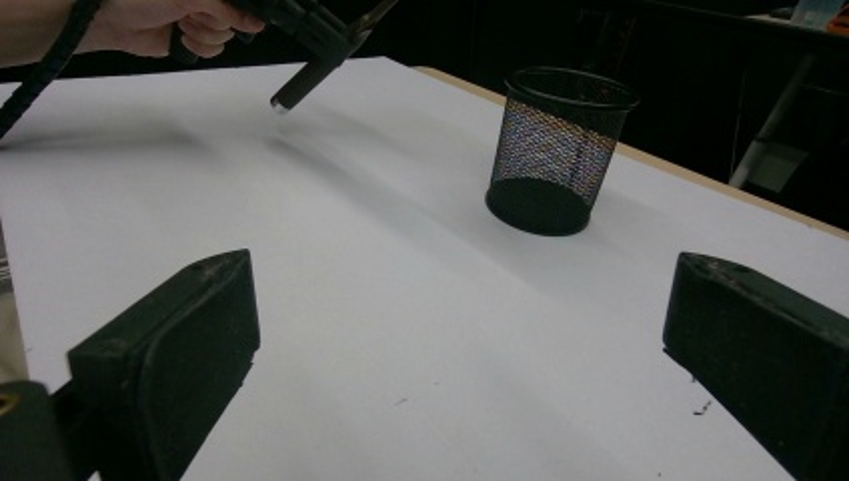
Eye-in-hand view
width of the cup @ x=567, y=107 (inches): 3.0
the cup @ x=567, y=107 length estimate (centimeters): 12.0
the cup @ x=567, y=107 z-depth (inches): 10.5
